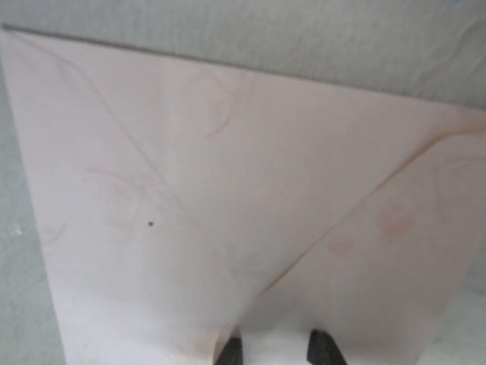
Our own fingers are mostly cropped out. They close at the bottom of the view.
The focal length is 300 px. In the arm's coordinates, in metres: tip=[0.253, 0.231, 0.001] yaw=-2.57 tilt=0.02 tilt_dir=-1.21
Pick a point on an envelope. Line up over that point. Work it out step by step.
Envelope: at (270, 206)
Where the gripper would land: (275, 357)
Error right in the picture: about -0.001 m
Error up in the picture: about 0.052 m
Picture right, in the arm's axes = (cos(yaw), sin(yaw)) = (cos(-2.57), sin(-2.57)) = (-0.841, -0.541)
Picture up, in the arm's axes = (-sin(yaw), cos(yaw)) = (0.541, -0.841)
Move = error right * picture right + error up * picture up = -0.001 * (-0.841, -0.541) + 0.052 * (0.541, -0.841) = (0.029, -0.043) m
Goal = tip + move = (0.253, 0.231) + (0.029, -0.043) = (0.282, 0.188) m
Distance to move = sqrt(0.029^2 + (-0.043)^2) = 0.052 m
Lined up before moving (within 0.02 m)? 0.052 >= 0.02, so no
